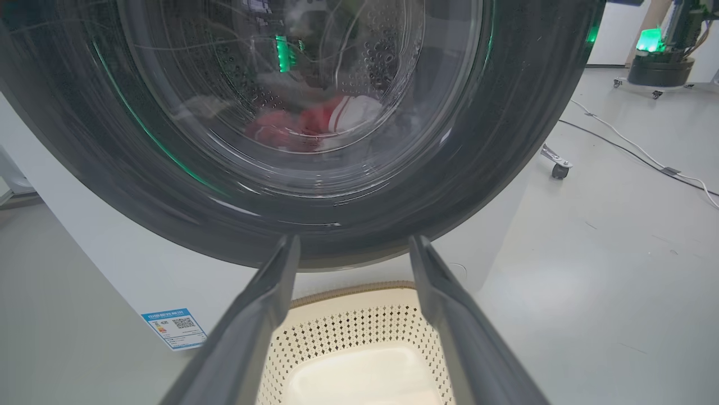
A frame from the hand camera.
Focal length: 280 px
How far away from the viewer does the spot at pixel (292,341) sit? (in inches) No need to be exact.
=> 16 inches
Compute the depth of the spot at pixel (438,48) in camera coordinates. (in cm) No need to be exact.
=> 28 centimetres
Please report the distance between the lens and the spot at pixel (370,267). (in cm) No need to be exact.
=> 40 centimetres
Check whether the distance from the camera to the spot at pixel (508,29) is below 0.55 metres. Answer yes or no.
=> yes
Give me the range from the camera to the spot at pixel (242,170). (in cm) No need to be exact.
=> 30 centimetres
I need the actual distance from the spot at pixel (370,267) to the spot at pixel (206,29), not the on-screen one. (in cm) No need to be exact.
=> 34 centimetres
